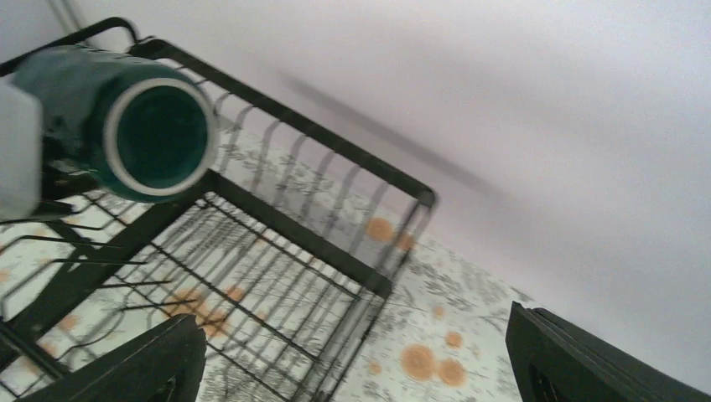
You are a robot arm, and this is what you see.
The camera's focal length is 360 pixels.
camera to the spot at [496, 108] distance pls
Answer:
Roughly 32.3cm
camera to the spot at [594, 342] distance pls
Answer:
Roughly 7.0cm
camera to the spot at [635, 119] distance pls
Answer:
Roughly 26.9cm
